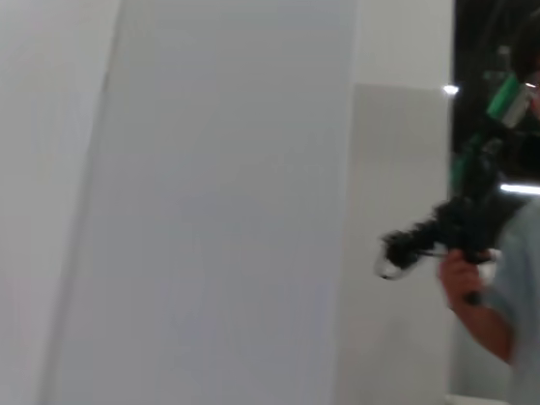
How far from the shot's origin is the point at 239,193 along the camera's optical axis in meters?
0.87

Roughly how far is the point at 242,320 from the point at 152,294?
0.438 feet

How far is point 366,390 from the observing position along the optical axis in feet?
5.77

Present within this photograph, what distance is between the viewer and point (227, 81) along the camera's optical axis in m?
0.93

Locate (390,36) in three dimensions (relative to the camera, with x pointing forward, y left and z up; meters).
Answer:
(2.327, -0.475, 0.655)

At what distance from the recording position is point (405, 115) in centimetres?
215.0

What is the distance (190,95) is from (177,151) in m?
0.10

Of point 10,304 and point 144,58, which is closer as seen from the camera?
point 10,304

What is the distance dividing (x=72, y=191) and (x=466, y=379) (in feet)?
4.99

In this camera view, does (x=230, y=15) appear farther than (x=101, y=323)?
Yes

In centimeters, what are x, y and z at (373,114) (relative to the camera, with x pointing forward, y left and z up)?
(214.5, -37.6, 32.1)

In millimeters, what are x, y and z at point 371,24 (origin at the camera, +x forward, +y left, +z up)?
(2337, -400, 703)

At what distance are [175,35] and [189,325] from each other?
0.46 meters

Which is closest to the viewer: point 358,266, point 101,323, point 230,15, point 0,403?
point 0,403

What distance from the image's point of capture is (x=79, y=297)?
834 millimetres

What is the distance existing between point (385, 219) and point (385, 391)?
0.55 meters

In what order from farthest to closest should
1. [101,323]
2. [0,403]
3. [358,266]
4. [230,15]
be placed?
[358,266]
[230,15]
[101,323]
[0,403]

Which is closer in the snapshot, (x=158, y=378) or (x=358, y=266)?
(x=158, y=378)

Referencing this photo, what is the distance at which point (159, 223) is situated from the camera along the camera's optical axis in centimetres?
86.0

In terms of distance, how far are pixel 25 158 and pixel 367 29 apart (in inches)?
73.24

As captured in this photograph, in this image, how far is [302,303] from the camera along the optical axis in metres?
0.82

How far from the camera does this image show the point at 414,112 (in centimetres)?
215.7

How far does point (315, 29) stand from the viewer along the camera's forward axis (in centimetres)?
95.9
